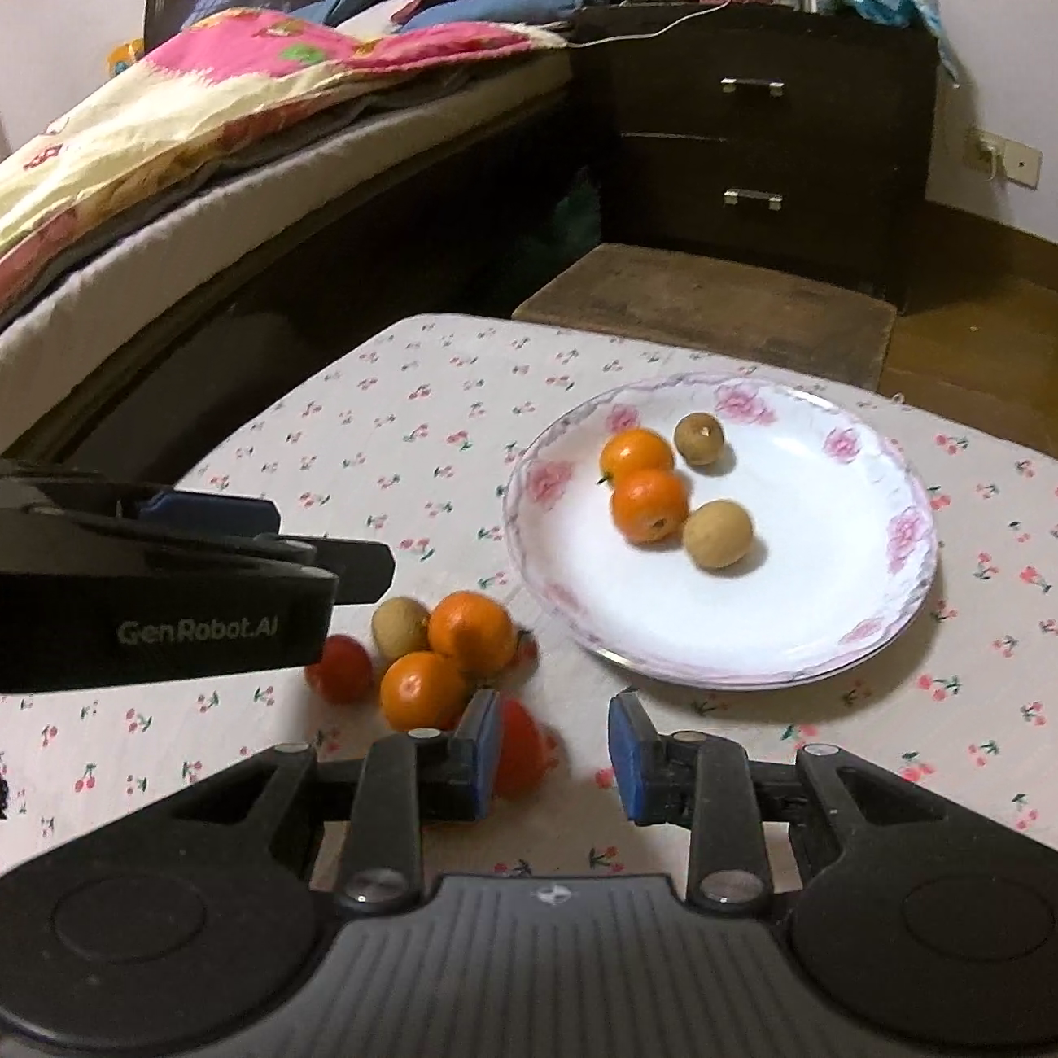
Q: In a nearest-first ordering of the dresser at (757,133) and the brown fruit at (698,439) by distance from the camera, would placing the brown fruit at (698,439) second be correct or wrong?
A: Wrong.
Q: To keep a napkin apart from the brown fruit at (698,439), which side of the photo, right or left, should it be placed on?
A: Left.
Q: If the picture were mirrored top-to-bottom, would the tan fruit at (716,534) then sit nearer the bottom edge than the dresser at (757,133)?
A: No.
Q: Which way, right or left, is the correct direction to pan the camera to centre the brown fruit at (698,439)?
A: Right.
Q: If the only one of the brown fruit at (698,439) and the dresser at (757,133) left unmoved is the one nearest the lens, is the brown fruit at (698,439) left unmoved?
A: Yes.
